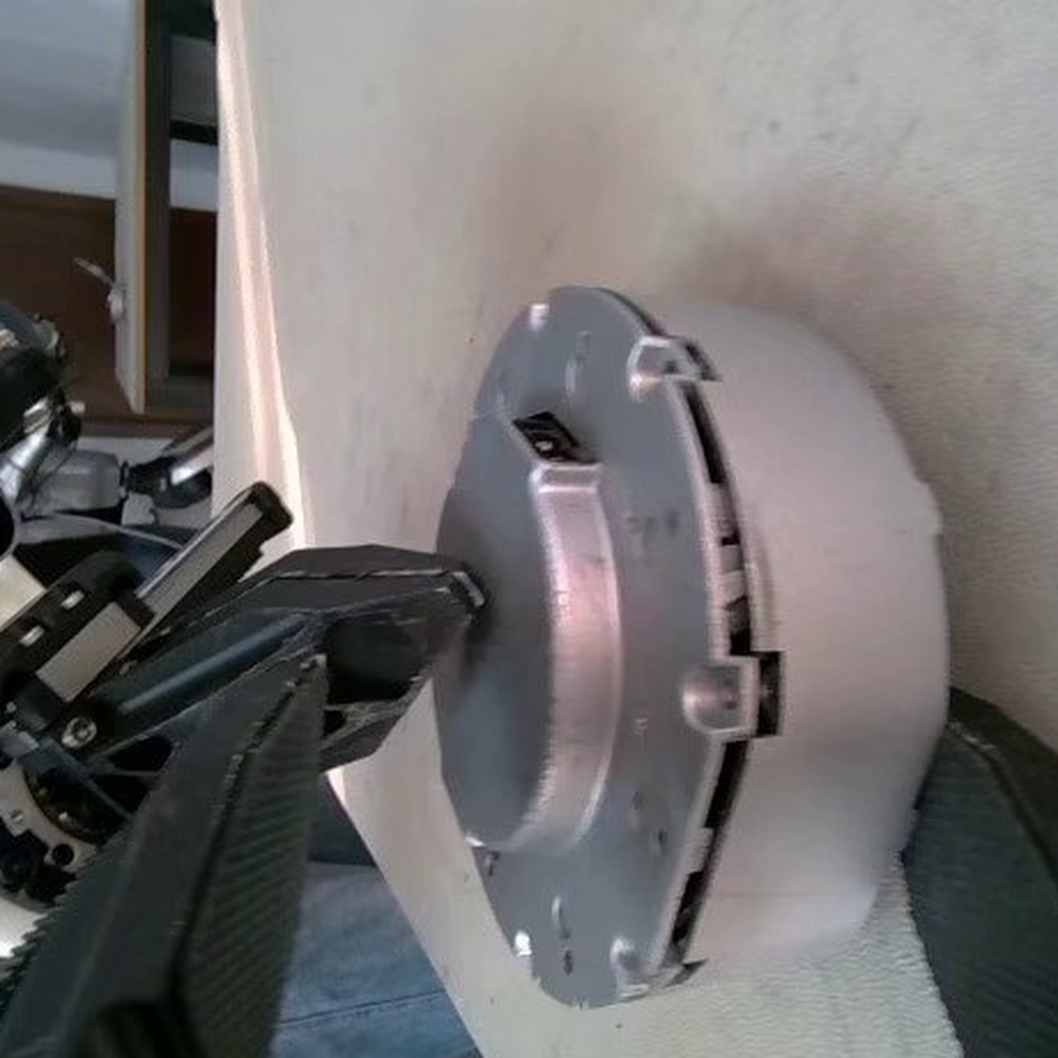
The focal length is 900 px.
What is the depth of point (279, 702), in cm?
8.7
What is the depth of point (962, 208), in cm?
9.3
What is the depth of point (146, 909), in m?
0.064
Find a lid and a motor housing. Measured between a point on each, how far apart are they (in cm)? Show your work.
Lid: pixel (608, 668), depth ≈ 9.4 cm
Motor housing: pixel (826, 576), depth ≈ 7.8 cm
Difference across the image ≈ 2.0 cm
Depth difference = 9.4 - 7.8 = 1.6 cm
Total distance = √(difference across the image² + depth difference²) = √(2.0² + 1.6²) = 2.6 cm
